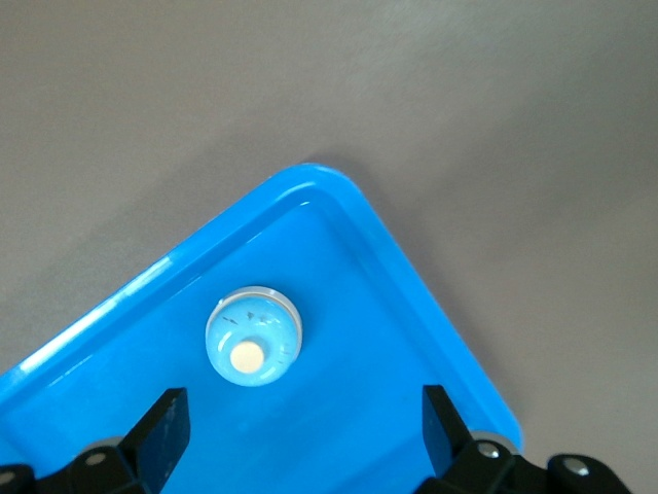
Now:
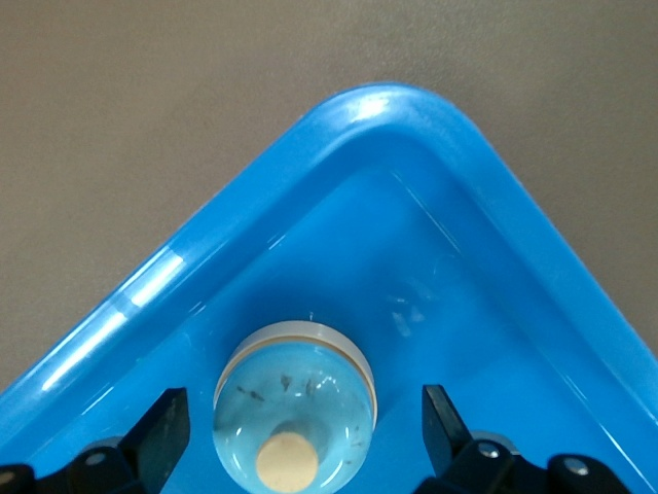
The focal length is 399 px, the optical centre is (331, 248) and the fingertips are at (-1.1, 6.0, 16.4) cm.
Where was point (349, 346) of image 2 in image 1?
[287, 301]
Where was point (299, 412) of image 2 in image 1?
[256, 332]
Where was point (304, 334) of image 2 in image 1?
[262, 293]
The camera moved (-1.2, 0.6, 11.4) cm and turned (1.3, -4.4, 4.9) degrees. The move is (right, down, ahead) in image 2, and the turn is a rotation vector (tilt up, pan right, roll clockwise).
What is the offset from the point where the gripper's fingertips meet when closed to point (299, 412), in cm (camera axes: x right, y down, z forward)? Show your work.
Match in image 1: (256, 332)
Lens distortion: small
Without the rotation = (256, 332) rotated by (-1.3, 4.4, -4.9) degrees = (295, 345)
Parallax in y = 345 − 412 = -67 px
Pixels from centre = 345 − 248 = 97 px
Depth = (focal length × move down − pixels from centre × move ahead) ÷ parallax = (399 × 0.6 − 97 × 11.4) ÷ (-67) = (239.4 − 1105.8) ÷ (-67) = -866.4 ÷ (-67) = 12.9 cm
Right of the camera = (x − centre x) × depth ÷ focal length = (299 − 331) × 12.9 ÷ 399 = -1.0 cm
Down from the camera = (y − centre y) × depth ÷ focal length = (412 − 248) × 12.9 ÷ 399 = 5.3 cm
From the fingertips = (right, down, depth) − fingertips = (-1.0, 5.3, 12.9) − (-1.1, 6.0, 16.4) = (0.1, -0.7, -3.5) cm
Between the fingers? maybe
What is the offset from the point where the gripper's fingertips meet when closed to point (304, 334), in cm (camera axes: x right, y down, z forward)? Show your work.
Match in image 1: (262, 293)
Lens distortion: small
Without the rotation = (262, 293) rotated by (-1.3, 4.4, -4.9) degrees = (297, 306)
Parallax in y = 306 − 334 = -28 px
Pixels from centre = 306 − 248 = 58 px
Depth = (focal length × move down − pixels from centre × move ahead) ÷ parallax = (399 × 0.6 − 58 × 11.4) ÷ (-28) = (239.4 − 661.2) ÷ (-28) = -421.8 ÷ (-28) = 15.1 cm
Right of the camera = (x − centre x) × depth ÷ focal length = (304 − 331) × 15.1 ÷ 399 = -1.0 cm
Down from the camera = (y − centre y) × depth ÷ focal length = (334 − 248) × 15.1 ÷ 399 = 3.3 cm
From the fingertips = (right, down, depth) − fingertips = (-1.0, 3.3, 15.1) − (-1.1, 6.0, 16.4) = (0.1, -2.7, -1.3) cm
Between the fingers? no
